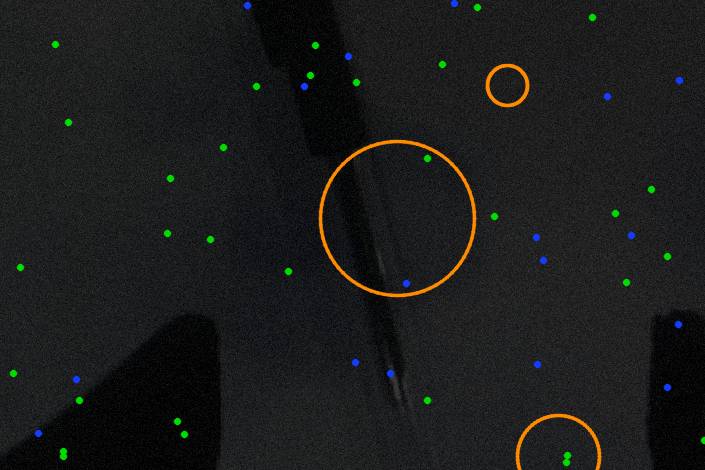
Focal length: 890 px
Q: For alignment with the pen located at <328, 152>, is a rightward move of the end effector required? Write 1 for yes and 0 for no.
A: 0
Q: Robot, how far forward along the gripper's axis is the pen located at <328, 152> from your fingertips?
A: 3.7 cm
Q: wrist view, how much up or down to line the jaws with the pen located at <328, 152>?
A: up: 1.7 cm
